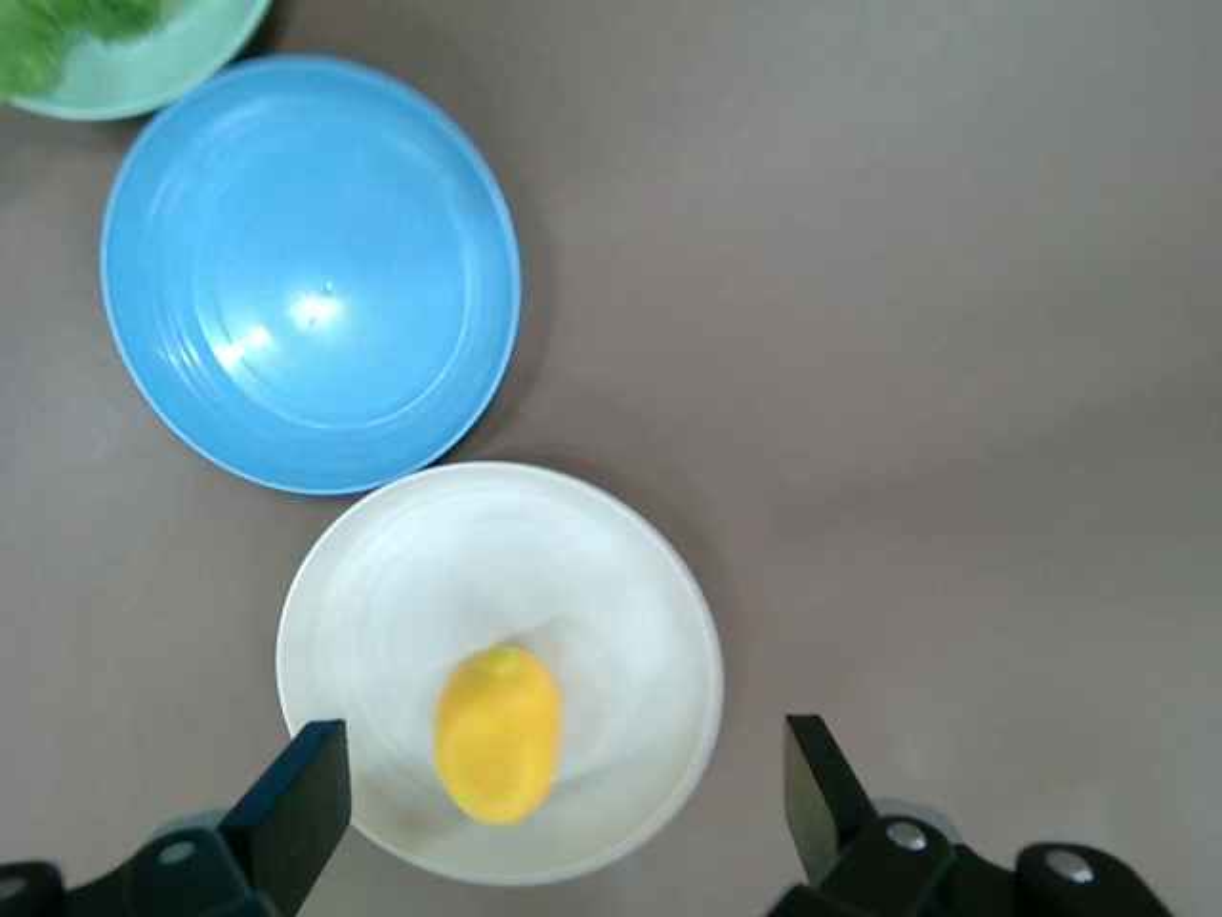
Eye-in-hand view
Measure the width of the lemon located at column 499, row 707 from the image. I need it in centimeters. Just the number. 5.9
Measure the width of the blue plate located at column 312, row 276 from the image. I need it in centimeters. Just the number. 19.3
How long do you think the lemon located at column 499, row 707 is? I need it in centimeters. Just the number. 8.3
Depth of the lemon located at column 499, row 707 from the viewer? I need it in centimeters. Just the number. 34.1
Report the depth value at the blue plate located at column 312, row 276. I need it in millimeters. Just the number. 356
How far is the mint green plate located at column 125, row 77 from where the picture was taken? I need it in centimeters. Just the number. 33.6
